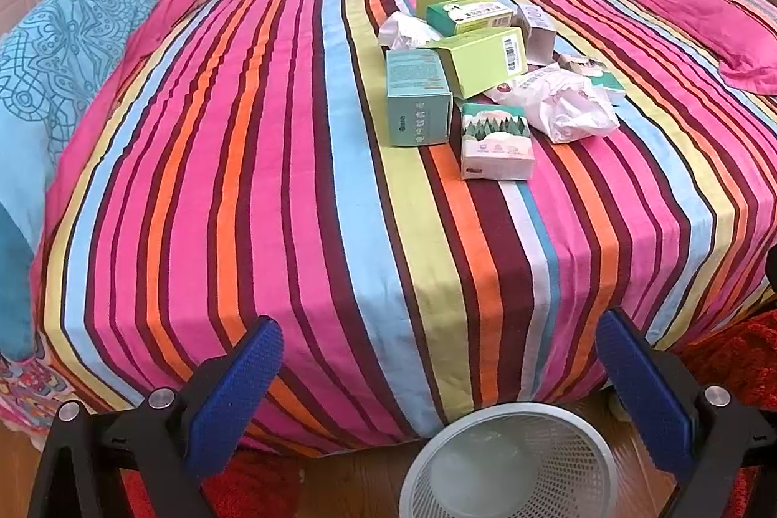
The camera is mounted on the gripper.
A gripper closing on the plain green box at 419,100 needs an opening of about 0.047 metres.
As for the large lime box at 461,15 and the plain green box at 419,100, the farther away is the large lime box.
